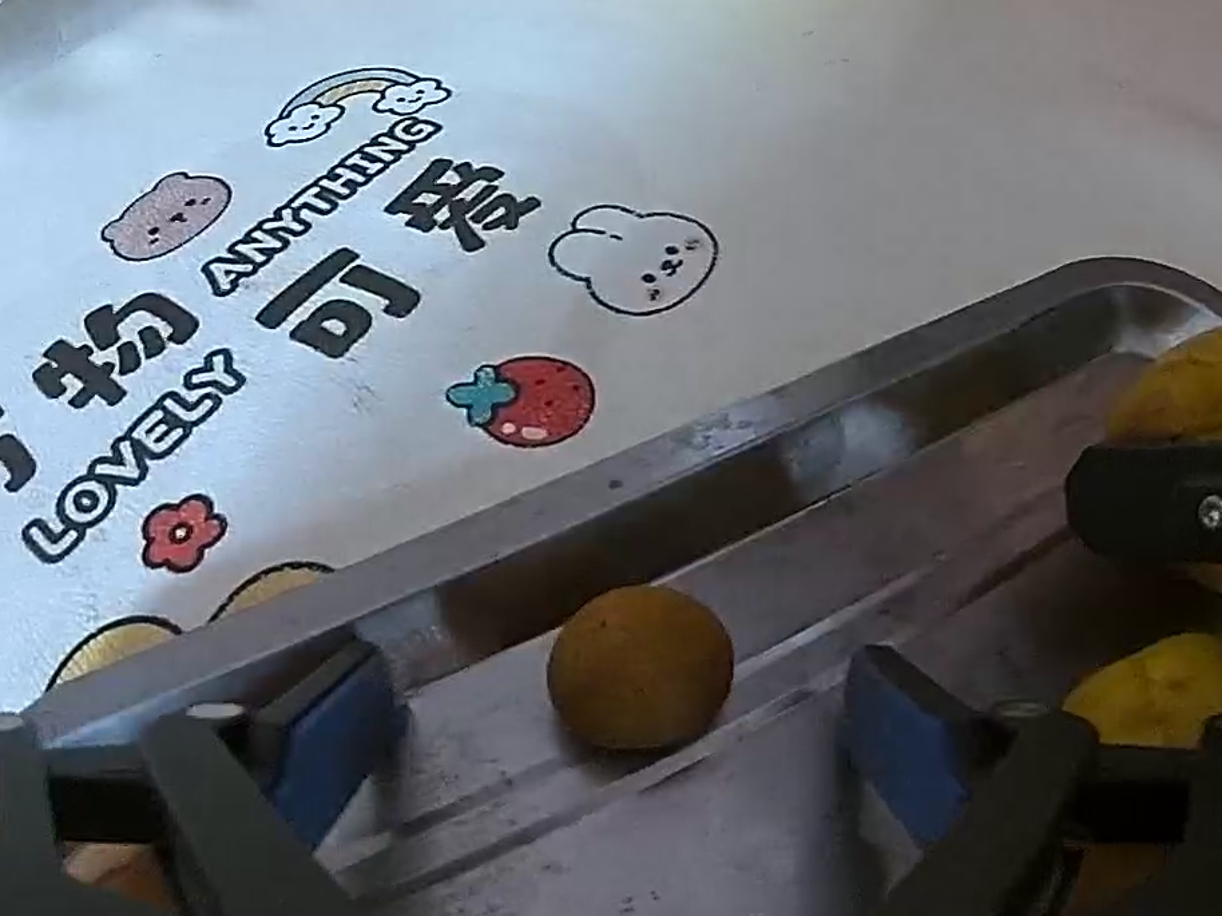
How far does the small round brown fruit located at (637, 667) lie from the point of view of this shot?
[a] 3.3 cm
[b] 7.1 cm
[c] 15.2 cm
[c]
The small round brown fruit located at (637, 667): how wide?
[a] 7.8 cm
[b] 1.9 cm
[c] 3.1 cm
[d] 4.9 cm
[c]
